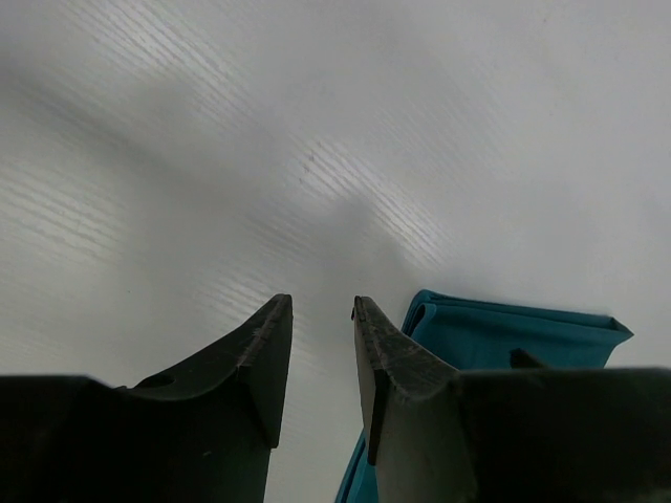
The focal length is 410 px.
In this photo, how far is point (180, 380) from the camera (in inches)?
2.90

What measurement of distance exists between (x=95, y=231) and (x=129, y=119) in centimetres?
5.8

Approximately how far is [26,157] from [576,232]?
1.216ft

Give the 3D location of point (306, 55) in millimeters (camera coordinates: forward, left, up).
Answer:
(214, 17, 106)

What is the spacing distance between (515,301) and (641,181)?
149 millimetres

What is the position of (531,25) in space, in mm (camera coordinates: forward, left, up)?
(255, -121, 146)

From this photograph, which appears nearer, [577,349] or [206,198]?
[206,198]

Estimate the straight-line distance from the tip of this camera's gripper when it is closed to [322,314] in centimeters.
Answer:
12.5

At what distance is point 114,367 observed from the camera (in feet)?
0.765

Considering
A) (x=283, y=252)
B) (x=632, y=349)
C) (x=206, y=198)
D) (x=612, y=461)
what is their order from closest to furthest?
(x=612, y=461), (x=206, y=198), (x=283, y=252), (x=632, y=349)

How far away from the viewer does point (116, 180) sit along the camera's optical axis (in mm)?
202

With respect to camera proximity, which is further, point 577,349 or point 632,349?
point 632,349

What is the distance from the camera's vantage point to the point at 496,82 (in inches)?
10.25

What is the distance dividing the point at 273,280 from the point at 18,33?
0.164m

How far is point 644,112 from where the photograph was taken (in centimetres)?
31.6

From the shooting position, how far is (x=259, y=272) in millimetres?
246

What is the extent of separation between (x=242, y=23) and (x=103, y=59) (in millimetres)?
66

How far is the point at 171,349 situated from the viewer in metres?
0.242

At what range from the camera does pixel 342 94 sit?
8.97 inches

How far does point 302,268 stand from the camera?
256mm

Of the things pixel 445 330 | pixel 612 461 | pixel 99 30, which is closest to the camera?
pixel 612 461

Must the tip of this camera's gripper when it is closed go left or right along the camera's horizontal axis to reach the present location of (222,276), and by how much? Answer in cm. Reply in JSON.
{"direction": "left", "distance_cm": 6.1}

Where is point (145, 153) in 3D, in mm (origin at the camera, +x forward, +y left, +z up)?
(202, 96, 52)

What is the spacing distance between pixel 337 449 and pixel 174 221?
0.216m

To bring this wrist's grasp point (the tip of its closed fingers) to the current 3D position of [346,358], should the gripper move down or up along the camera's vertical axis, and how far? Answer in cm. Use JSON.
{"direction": "down", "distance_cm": 5.6}

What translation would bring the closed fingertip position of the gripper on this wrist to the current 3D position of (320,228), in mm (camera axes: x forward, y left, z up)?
(101, 5, 34)

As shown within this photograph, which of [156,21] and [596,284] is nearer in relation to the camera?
[156,21]
